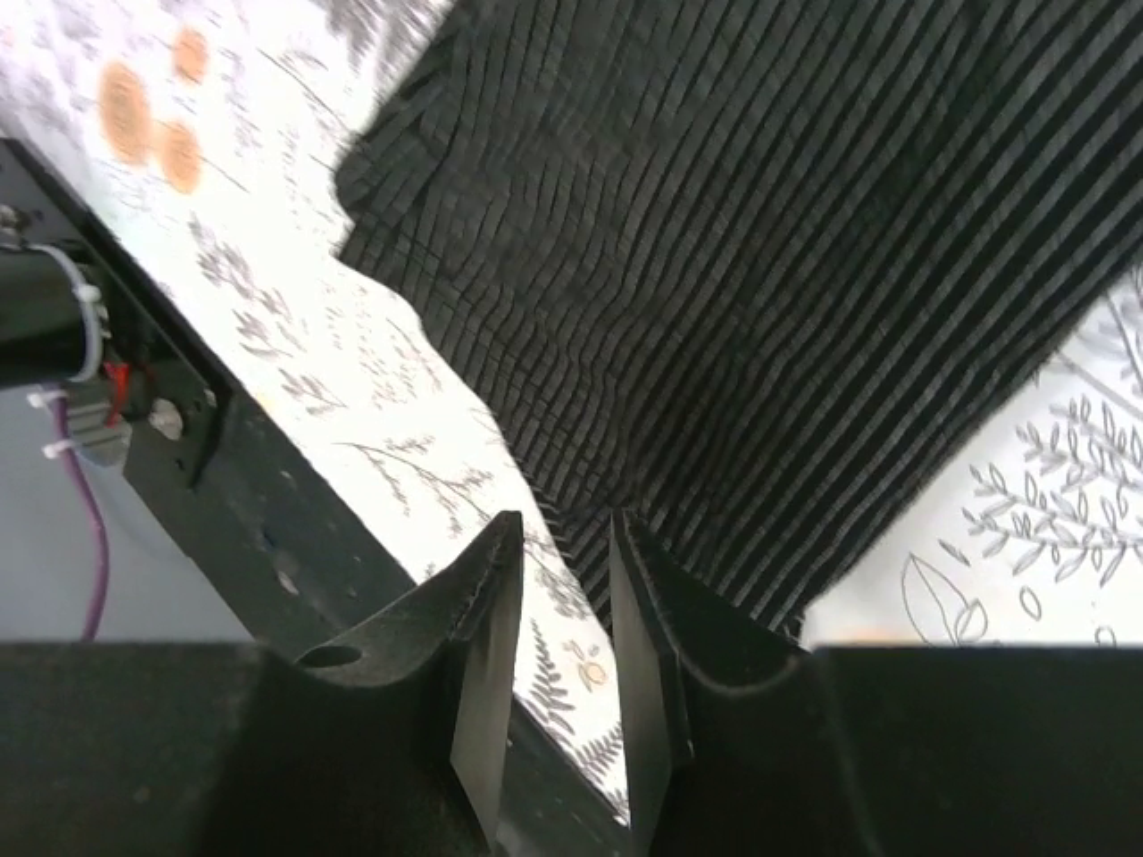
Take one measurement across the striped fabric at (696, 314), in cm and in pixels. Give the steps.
Real size ~ 17.3 cm
Edges: (422, 314), (1079, 314)
Size in the image = 1079 - 422 = 657 px
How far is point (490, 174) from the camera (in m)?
0.200
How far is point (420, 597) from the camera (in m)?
0.096
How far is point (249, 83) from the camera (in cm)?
24.9
